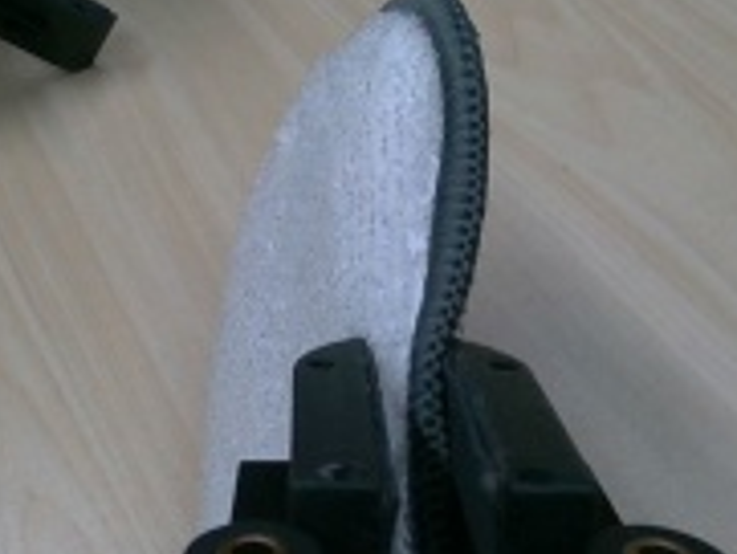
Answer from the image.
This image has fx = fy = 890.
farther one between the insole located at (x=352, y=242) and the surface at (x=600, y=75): the surface at (x=600, y=75)
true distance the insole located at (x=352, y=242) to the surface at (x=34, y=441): 11.4 centimeters
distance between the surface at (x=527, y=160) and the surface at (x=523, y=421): 16.2 centimeters
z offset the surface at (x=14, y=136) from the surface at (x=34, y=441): 7.0 centimeters
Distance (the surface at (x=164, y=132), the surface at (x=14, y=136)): 5.0 centimeters
